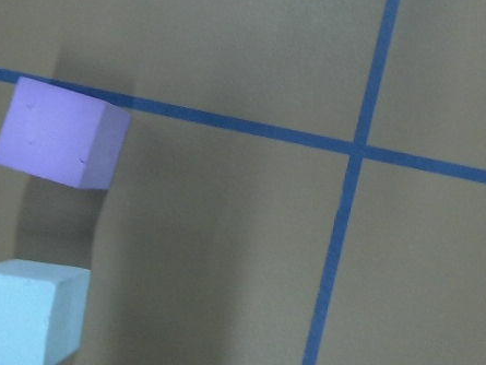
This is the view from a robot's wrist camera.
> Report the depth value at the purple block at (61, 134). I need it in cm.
30.9
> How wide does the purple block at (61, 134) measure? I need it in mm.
55
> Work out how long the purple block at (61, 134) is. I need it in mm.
78
